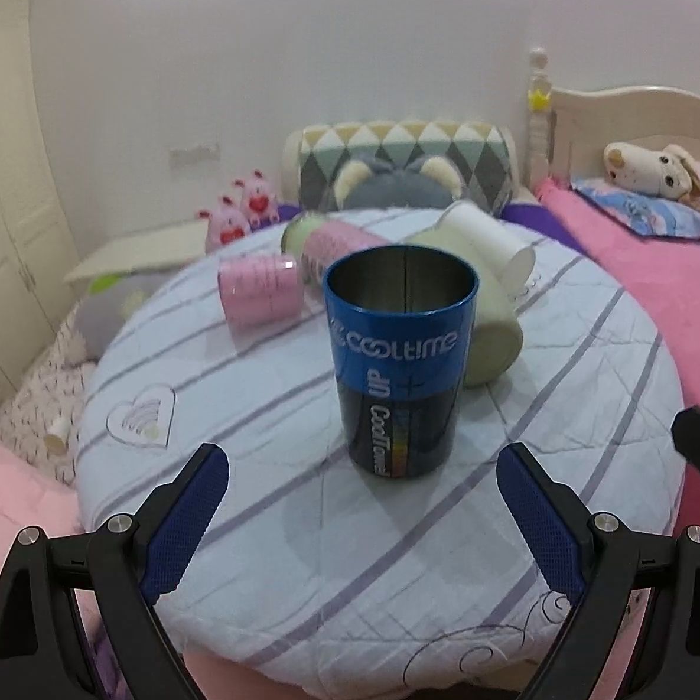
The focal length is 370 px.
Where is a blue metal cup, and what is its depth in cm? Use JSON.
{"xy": [402, 360], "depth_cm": 13.8}
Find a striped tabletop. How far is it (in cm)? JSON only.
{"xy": [575, 431], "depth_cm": 19.7}
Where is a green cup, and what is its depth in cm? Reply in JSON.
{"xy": [492, 337], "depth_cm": 21.2}
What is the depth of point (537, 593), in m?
0.129
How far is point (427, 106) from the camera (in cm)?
103.5
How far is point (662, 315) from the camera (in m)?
0.518
